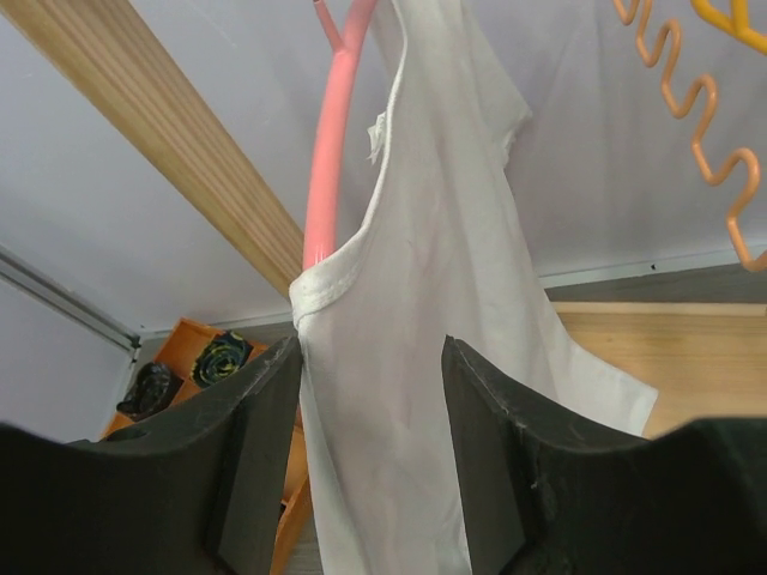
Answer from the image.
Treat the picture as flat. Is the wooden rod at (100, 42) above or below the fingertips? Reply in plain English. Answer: The wooden rod at (100, 42) appears above the fingertips in the picture.
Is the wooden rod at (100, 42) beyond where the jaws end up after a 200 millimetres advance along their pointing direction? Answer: no
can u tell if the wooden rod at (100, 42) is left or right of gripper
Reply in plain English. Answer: For alignment with the wooden rod at (100, 42), the direction of travel is left.
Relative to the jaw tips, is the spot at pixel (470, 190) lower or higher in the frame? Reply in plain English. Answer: The spot at pixel (470, 190) is higher in the frame.
